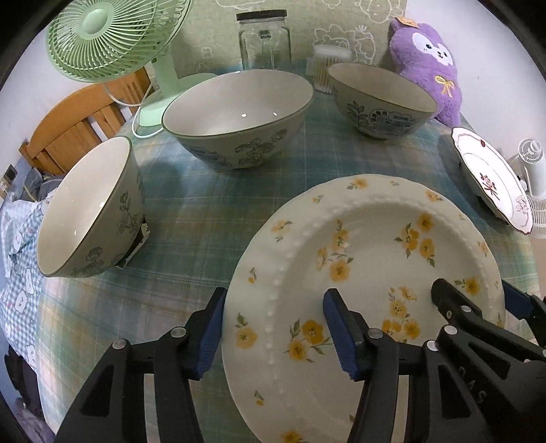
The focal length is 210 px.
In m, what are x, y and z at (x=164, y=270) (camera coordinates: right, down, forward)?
(-0.087, 0.026, 0.147)

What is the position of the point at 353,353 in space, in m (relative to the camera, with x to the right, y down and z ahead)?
(0.030, 0.044, 0.067)

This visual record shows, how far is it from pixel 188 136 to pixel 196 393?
17.0 cm

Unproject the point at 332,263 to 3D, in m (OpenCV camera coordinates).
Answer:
(0.037, 0.016, 0.130)

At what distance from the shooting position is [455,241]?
0.371 ft

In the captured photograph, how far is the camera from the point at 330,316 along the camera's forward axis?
0.100 m

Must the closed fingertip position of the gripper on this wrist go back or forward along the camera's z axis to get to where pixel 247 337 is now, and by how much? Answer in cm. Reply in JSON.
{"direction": "back", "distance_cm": 3.6}

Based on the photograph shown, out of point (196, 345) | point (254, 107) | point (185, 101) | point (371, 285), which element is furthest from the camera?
point (254, 107)

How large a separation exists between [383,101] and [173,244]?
21.0 cm

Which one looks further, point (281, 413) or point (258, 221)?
point (258, 221)

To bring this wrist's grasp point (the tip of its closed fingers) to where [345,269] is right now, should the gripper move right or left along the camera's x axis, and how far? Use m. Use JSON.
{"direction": "right", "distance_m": 0.046}

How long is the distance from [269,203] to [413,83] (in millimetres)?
234

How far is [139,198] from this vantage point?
0.408 ft

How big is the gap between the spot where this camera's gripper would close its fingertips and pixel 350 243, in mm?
59

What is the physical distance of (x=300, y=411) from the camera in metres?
0.077

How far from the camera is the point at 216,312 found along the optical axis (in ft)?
0.309

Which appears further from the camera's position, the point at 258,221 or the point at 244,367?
the point at 258,221

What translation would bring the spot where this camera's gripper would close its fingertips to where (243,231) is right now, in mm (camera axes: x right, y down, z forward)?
(-24, -39, 27)

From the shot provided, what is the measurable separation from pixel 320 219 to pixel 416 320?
0.098m

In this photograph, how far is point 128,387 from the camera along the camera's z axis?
1.73 inches

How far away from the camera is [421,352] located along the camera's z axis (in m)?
0.061

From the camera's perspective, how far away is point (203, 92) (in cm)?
16.0

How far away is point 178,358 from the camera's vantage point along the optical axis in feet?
0.201

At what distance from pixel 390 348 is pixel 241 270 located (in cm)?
8.2

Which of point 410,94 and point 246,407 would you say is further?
point 410,94

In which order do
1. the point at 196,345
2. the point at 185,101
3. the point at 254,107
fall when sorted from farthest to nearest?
the point at 254,107 > the point at 185,101 > the point at 196,345

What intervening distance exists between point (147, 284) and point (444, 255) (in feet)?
0.759
